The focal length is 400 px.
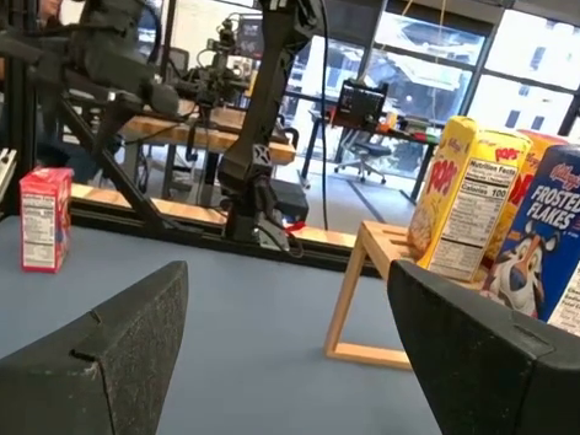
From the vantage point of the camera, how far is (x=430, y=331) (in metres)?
0.09

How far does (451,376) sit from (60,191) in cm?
50.1

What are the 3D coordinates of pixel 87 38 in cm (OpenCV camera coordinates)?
(-19.8, -17.6, 37.7)

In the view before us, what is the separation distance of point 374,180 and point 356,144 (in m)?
0.48

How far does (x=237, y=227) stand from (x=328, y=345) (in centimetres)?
26.7

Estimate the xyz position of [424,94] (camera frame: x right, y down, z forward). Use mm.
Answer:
(1461, -1349, 4487)

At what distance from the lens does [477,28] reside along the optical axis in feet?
14.17

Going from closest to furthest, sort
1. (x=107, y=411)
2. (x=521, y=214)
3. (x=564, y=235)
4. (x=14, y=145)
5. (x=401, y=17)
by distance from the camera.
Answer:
(x=107, y=411) < (x=564, y=235) < (x=521, y=214) < (x=14, y=145) < (x=401, y=17)

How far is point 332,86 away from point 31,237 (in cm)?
422.6

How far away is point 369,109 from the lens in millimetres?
3810

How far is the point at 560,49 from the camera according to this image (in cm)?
438.9

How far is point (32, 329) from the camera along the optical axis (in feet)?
1.28

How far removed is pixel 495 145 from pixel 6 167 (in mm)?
624

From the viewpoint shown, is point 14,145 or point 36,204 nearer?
point 36,204

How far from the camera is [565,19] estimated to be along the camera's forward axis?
4272 mm

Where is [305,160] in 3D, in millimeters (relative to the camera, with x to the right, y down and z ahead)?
(158, -619, 4381)

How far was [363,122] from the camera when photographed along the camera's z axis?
3.85 m

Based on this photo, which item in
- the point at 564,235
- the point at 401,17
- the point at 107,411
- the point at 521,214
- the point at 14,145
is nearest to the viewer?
the point at 107,411

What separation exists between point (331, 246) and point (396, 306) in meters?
0.64

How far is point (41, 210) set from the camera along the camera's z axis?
17.81 inches

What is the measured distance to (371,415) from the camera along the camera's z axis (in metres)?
0.41

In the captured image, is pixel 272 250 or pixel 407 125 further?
pixel 407 125

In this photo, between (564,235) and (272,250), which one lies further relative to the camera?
(272,250)
